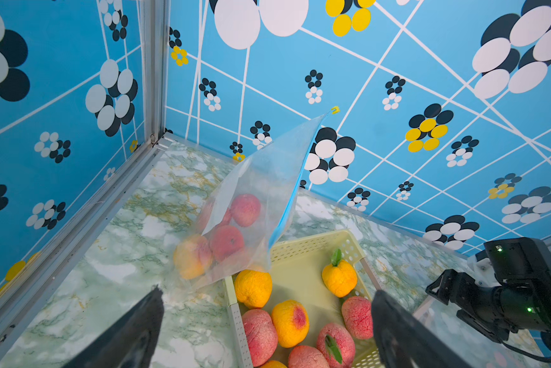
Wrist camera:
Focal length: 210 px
Operator: Test item: indicate whether the pale green basket seen at x=299, y=257 is located left or right of the gripper.
Robot: right
Operator: With 70cm more along my pointing direction, would I still be short of the pale green basket seen at x=299, y=257?
Robot: no
